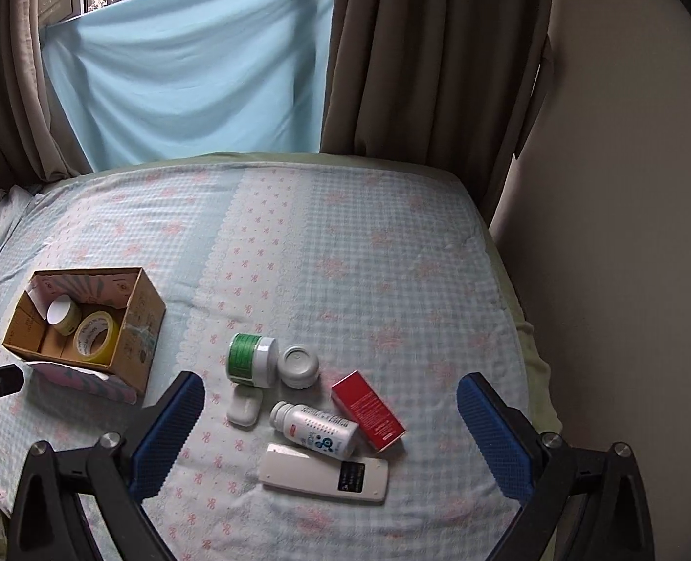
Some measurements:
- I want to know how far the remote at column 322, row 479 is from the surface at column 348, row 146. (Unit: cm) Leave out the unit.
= 83.1
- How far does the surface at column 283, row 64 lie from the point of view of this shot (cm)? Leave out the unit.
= 78.7
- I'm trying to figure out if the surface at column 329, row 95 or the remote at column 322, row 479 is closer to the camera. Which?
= remote at column 322, row 479
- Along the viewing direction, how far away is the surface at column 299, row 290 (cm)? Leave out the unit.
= 46.4
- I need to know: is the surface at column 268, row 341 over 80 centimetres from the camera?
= No.
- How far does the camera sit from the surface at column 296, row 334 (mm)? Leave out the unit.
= 416
